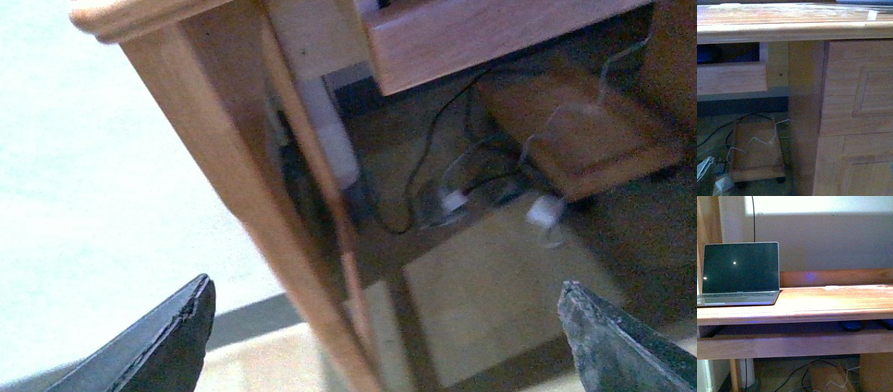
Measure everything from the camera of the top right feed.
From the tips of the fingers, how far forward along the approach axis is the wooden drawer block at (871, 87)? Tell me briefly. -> Roughly 30.8 cm ahead of the tips.
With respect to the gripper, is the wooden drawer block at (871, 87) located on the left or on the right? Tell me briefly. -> Right, as far as I can tell.
